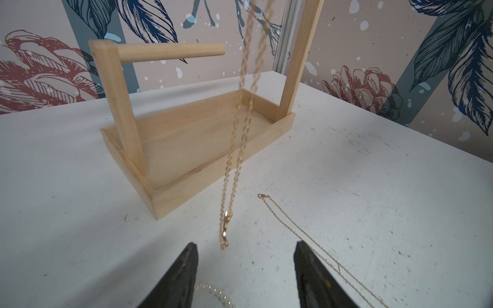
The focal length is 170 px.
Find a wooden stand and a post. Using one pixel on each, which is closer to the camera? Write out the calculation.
Wooden stand: at (168, 149), depth ≈ 28.0 cm
Post: at (103, 47), depth ≈ 14.1 cm
Compare the depths: 14.1 < 28.0
Closer: post
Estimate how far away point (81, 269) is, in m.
0.152
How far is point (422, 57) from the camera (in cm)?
45.7
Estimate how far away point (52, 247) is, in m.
0.162
